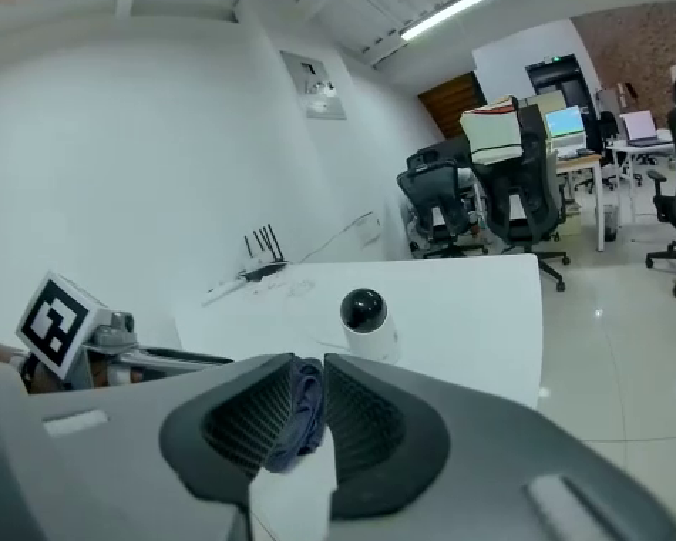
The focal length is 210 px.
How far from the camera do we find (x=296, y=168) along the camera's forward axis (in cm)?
130.9

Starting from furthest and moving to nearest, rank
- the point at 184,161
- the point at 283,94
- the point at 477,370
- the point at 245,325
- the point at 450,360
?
the point at 283,94
the point at 184,161
the point at 245,325
the point at 450,360
the point at 477,370

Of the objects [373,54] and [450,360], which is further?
[373,54]

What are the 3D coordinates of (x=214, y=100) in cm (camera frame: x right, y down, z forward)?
(-72.8, -102.1, 93.4)

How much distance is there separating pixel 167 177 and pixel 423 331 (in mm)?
1214

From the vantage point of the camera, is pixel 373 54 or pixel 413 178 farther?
pixel 373 54

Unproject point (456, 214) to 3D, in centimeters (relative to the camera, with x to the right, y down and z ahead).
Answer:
(99.4, -45.1, 166.6)

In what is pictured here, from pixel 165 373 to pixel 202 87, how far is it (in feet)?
5.05

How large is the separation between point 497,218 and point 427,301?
1.31 metres

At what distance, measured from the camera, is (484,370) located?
0.23 m

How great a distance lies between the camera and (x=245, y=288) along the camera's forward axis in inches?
34.94

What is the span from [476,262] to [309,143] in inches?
46.67

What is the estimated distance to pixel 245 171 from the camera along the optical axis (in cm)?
111.7

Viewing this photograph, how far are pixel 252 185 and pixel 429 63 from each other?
345.2 centimetres

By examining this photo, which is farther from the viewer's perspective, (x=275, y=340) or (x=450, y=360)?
(x=275, y=340)

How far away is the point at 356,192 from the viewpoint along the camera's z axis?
1.52m

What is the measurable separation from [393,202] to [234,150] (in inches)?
56.40

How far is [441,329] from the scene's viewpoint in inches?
12.90

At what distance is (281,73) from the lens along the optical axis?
1045 millimetres

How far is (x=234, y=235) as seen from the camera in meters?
1.08

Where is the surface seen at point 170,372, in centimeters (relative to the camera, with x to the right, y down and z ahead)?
(-13.4, 8.7, 13.9)

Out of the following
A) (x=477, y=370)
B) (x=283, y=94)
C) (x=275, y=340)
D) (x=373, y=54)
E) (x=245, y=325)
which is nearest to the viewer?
(x=477, y=370)

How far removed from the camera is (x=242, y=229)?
1115 mm
